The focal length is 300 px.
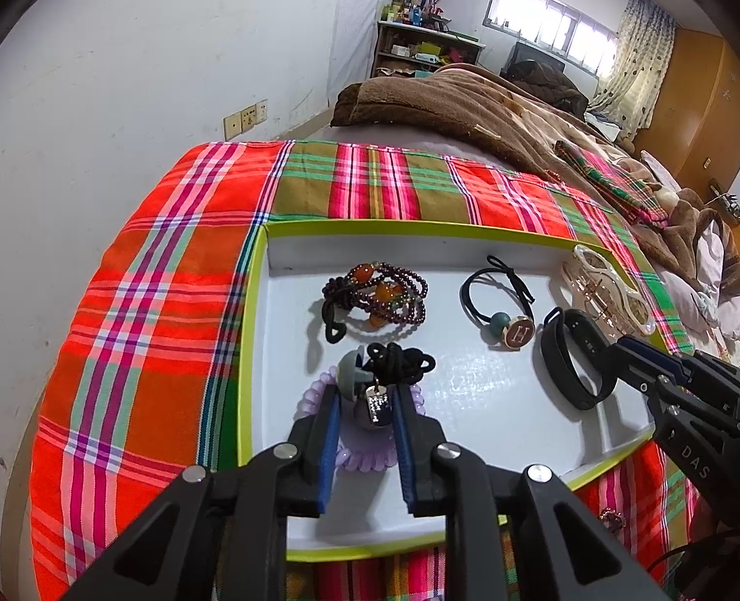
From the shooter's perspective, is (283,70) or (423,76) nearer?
(283,70)

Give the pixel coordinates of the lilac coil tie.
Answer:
(369,457)

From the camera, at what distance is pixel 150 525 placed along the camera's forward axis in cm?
4.1

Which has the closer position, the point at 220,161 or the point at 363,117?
the point at 220,161

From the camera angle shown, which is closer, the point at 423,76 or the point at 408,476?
the point at 408,476

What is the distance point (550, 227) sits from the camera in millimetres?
252

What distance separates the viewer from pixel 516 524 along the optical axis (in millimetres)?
56

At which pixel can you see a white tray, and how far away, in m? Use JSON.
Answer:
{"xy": [473, 380], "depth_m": 0.146}

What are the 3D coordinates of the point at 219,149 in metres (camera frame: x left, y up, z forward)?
(0.148, 0.151, 0.246)

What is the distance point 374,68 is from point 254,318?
7.634 ft

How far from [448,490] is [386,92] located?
1.524 ft

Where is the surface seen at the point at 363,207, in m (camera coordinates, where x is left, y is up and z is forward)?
(0.005, 0.069, 0.216)

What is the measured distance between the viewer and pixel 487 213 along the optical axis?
0.231m

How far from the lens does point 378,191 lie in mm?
230

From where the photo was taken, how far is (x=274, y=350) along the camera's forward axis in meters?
0.141

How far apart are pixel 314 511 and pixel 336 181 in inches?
8.84

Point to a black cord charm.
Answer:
(399, 363)

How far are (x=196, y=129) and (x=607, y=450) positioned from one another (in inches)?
42.59

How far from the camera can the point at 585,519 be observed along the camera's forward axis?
0.043 metres

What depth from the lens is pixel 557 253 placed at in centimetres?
19.8
